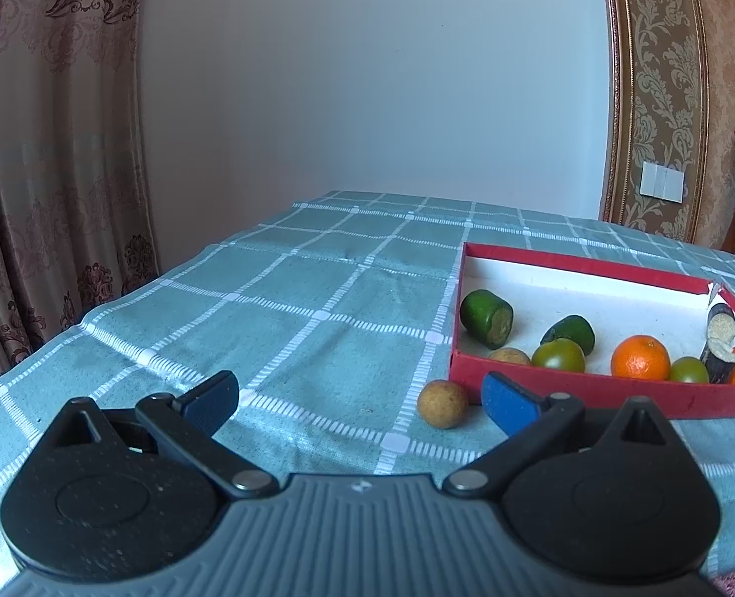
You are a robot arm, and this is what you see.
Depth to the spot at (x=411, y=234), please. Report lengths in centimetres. 48.9cm
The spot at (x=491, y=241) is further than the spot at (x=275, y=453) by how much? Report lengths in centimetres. 30.8cm
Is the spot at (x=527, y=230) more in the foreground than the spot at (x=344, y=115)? yes
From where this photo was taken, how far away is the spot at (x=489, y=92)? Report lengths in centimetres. 74.6cm
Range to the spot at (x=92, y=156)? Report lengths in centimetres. 66.9cm
